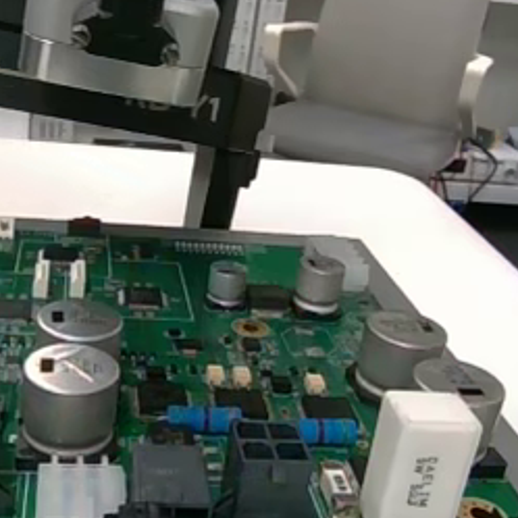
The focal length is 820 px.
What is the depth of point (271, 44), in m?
2.143
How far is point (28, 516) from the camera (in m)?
0.136
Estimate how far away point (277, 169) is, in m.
0.845
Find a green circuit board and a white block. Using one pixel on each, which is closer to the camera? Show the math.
Green circuit board: pixel (179, 333), depth ≈ 19.6 cm
White block: pixel (419, 462), depth ≈ 13.2 cm
Depths: 13.2 < 19.6
Closer to the camera: white block
